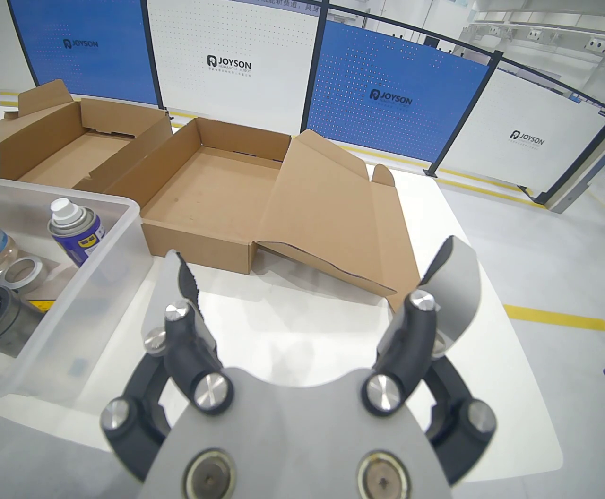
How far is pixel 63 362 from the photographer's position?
0.564ft

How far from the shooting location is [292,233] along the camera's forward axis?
30.9cm

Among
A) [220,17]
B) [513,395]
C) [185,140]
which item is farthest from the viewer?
[220,17]

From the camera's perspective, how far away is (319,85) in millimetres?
1953

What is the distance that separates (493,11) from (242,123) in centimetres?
285.5

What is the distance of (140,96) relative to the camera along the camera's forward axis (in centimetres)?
215.4

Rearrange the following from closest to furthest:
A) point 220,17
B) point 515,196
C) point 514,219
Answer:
point 220,17 → point 514,219 → point 515,196

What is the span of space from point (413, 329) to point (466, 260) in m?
0.04

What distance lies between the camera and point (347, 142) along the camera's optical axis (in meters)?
2.28

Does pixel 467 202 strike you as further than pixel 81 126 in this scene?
Yes

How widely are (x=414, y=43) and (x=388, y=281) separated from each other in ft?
7.17

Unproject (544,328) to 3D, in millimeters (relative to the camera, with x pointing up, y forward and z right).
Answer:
(-526, 1224, 1435)

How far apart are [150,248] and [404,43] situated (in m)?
2.29

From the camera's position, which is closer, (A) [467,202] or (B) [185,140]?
(B) [185,140]

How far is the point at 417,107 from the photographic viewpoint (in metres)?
1.96

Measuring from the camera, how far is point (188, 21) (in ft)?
5.57

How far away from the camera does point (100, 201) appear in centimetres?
23.6

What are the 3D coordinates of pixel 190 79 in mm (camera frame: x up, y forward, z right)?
(1479, 2017, -1023)

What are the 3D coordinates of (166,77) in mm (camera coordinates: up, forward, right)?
(1518, 2018, -1265)

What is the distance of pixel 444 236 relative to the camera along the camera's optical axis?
445mm

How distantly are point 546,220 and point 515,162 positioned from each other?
641 mm

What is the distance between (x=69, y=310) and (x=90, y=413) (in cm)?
10.6

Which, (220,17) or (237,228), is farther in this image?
(220,17)
